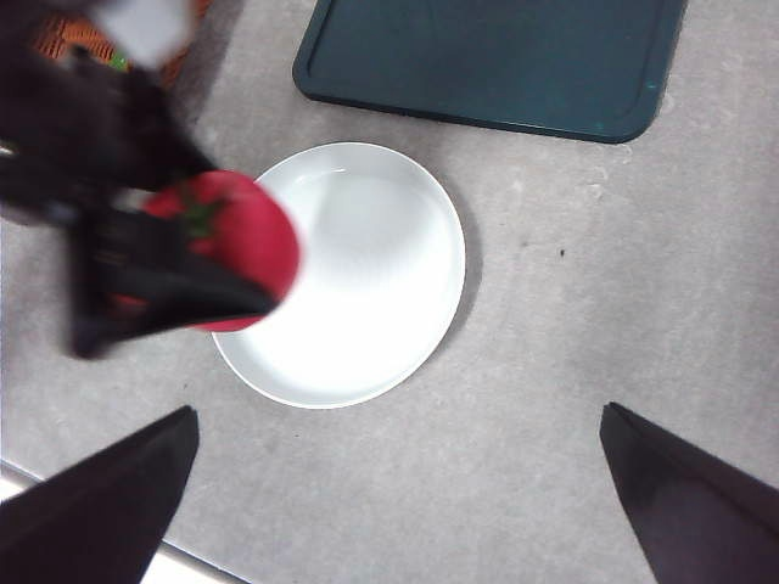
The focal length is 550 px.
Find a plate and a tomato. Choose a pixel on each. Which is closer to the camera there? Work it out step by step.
Plate: pixel (369, 309), depth ≈ 36.6 cm
Tomato: pixel (239, 228), depth ≈ 24.5 cm
Depths: 24.5 < 36.6
Closer to the camera: tomato
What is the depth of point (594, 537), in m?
0.299
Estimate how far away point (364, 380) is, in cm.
35.1
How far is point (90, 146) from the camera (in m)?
0.211
